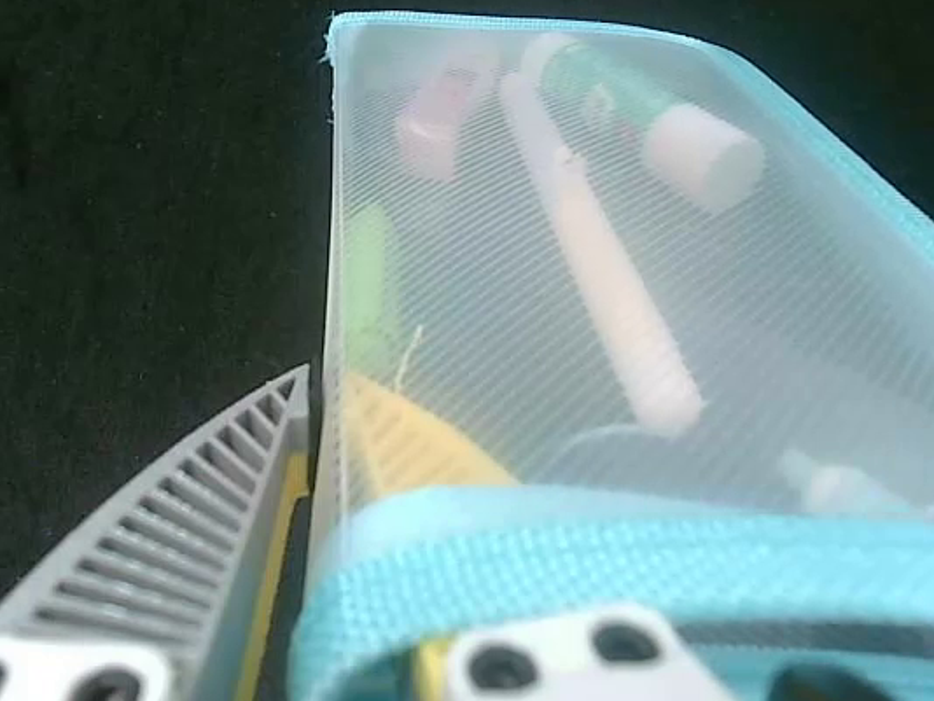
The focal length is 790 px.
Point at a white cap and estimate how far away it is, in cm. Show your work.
Location: (697, 152)
Edges: (649, 127), (753, 188)
Apparent size = √((753 - 649)² + (188 - 127)²) = 121 px
Physical size ≈ 3.4 cm
Depth = focal length × physical size / apparent size = 790 × 3.4 / 121 = 22.2 cm
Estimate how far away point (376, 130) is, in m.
0.241
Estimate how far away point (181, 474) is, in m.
0.105
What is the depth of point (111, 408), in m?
0.249
